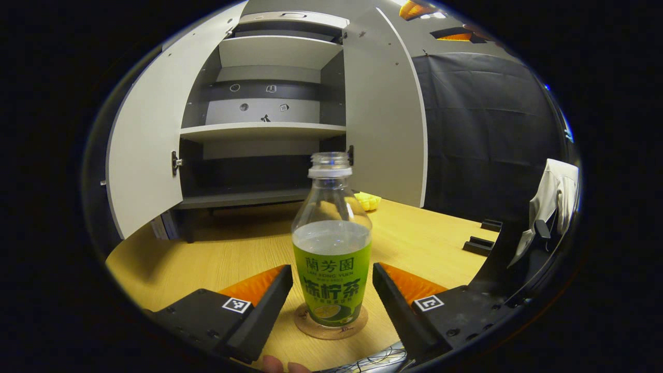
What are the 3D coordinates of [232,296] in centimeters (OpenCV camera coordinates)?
(-6.4, 8.0, 7.2)

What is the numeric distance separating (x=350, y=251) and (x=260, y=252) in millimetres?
316

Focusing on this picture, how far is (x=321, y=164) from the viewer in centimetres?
11.7

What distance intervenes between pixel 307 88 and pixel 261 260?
78.1cm

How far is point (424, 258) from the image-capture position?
11.74 inches

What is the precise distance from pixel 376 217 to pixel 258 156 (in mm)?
499

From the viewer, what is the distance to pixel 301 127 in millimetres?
372

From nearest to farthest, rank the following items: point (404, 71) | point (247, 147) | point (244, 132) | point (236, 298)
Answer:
1. point (236, 298)
2. point (404, 71)
3. point (244, 132)
4. point (247, 147)

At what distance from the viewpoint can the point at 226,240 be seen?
0.36 meters

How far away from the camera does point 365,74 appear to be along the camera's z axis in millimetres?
326

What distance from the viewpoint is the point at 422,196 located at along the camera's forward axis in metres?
0.25

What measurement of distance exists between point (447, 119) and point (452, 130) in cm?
8.5

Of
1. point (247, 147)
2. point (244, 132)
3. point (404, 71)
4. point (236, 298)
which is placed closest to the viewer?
point (236, 298)

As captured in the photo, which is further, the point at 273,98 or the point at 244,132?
the point at 273,98

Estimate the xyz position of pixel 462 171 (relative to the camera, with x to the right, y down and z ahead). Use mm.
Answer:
(768, -117, 735)

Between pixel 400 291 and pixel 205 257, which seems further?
pixel 205 257

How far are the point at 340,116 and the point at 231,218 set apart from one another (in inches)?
21.65

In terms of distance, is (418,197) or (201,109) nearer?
(418,197)

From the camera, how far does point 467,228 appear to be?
0.41m

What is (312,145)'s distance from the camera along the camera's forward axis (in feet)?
2.15

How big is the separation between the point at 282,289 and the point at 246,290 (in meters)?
0.03

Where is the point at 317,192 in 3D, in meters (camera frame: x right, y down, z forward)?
(-0.009, 0.003, 0.119)

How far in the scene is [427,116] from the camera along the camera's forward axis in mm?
858
